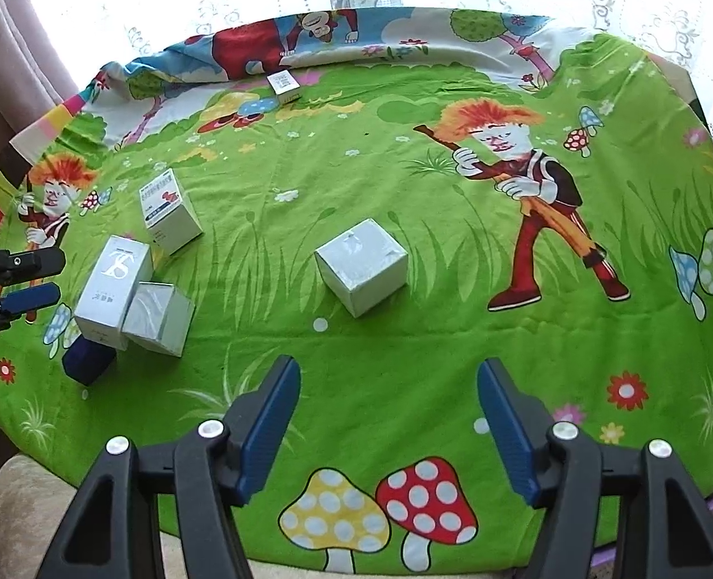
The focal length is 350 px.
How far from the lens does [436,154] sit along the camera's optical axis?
0.295 meters

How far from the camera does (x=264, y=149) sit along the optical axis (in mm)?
334

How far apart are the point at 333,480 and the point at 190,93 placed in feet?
1.849

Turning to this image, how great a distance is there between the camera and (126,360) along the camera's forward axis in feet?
0.783

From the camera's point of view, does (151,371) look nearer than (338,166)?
Yes

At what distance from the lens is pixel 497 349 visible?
0.204 metres

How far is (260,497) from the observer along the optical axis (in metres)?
0.182

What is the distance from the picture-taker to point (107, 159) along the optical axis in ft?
1.311

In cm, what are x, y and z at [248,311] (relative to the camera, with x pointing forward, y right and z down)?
(24.3, -7.8, 1.6)

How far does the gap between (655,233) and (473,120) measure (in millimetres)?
216

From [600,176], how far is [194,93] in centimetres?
56.6

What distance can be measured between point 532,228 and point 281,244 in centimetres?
19.8

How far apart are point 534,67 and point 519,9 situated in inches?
5.85

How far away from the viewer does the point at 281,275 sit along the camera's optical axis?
0.832ft

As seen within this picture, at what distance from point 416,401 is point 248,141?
317 mm

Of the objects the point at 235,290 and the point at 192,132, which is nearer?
the point at 235,290

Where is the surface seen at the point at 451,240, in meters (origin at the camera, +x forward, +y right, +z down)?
(0.247, 0.070, -0.036)

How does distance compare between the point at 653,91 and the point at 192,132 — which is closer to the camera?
the point at 653,91

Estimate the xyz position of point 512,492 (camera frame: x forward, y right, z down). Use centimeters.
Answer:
(16.1, 8.7, 12.0)

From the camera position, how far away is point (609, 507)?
13.9 centimetres

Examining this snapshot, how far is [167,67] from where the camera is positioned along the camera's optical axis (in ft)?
1.438

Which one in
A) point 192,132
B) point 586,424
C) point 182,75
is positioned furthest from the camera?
point 182,75

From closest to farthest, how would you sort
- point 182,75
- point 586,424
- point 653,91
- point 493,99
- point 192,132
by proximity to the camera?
point 586,424 < point 653,91 < point 493,99 < point 192,132 < point 182,75
